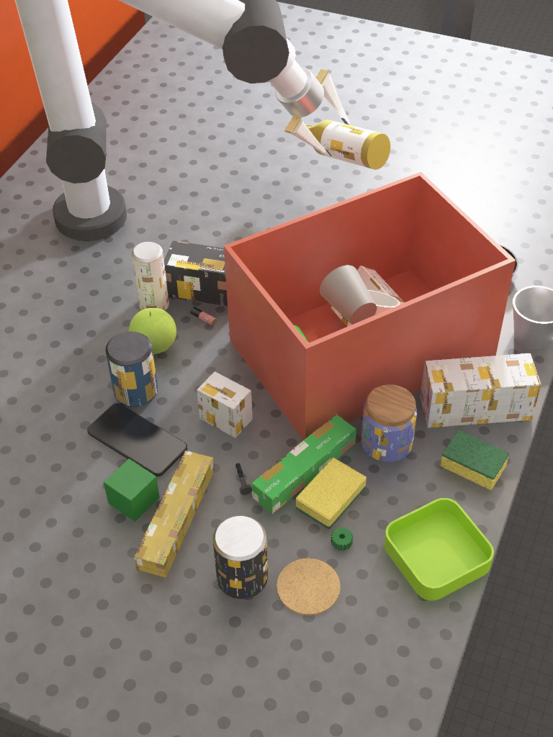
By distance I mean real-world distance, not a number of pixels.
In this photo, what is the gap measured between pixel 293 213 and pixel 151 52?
2.212ft

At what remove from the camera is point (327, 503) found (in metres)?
1.590

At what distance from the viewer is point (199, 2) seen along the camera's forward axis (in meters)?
1.691

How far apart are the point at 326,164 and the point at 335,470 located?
80.4 centimetres

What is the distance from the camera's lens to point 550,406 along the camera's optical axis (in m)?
2.871

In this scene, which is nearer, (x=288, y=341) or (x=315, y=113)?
(x=288, y=341)

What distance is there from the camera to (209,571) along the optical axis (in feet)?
5.074

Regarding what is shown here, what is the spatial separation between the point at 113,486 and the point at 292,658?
1.209 feet

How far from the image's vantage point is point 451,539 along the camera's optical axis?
1575mm

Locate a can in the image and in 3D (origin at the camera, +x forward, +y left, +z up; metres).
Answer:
[132, 368], at (1.686, 0.229, -0.001)

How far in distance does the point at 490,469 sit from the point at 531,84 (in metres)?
1.117

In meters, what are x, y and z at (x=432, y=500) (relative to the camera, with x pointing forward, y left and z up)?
(1.625, -0.239, -0.202)

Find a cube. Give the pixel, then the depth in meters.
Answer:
[132, 489], 1.578 meters

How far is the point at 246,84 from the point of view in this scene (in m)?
2.389

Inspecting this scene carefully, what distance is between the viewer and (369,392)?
1.701m

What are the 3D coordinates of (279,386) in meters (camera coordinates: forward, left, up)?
(1.714, -0.004, -0.030)

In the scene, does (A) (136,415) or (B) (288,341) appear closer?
(B) (288,341)

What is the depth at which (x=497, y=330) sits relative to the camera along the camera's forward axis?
1.774m

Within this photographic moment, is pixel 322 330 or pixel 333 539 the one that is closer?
pixel 333 539
